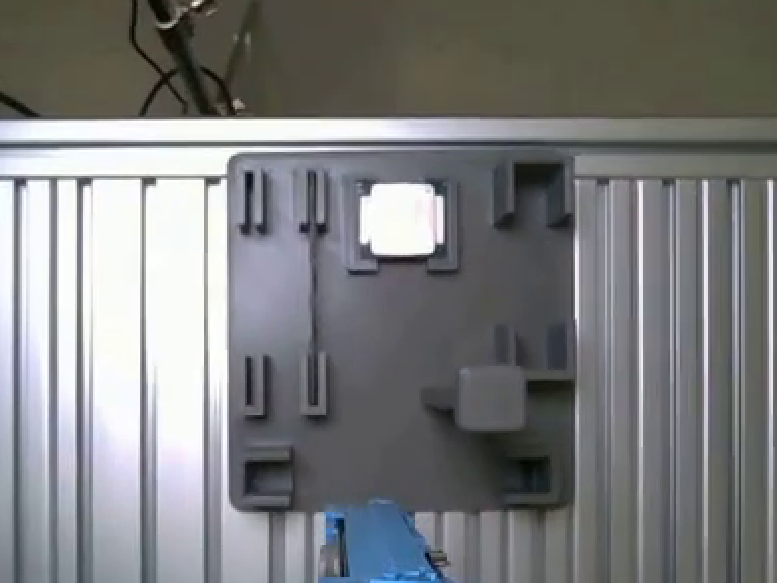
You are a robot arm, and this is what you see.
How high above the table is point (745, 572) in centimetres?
about 0.0cm
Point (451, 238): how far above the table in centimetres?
about 1.7cm
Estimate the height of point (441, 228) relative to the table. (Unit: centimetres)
about 2.0cm
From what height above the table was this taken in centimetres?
about 48.8cm
